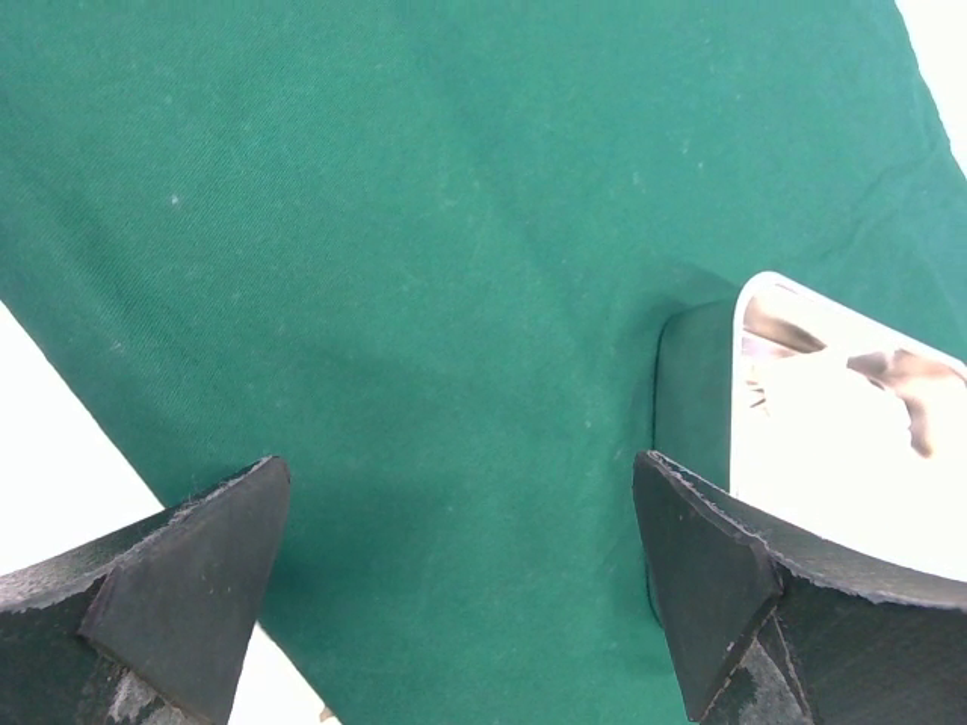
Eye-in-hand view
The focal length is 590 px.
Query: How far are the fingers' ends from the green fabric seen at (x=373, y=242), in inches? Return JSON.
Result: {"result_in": 3.4}
